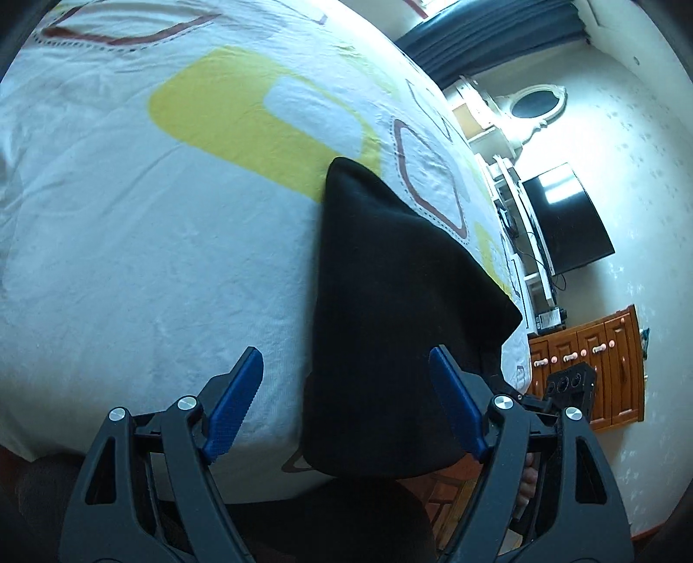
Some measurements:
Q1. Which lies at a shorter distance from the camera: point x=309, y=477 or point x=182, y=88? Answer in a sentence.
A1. Point x=182, y=88 is the nearer one.

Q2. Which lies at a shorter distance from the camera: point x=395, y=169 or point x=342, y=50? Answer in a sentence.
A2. Point x=395, y=169 is the nearer one.

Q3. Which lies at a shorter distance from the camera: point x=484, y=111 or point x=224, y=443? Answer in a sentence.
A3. Point x=224, y=443 is the nearer one.

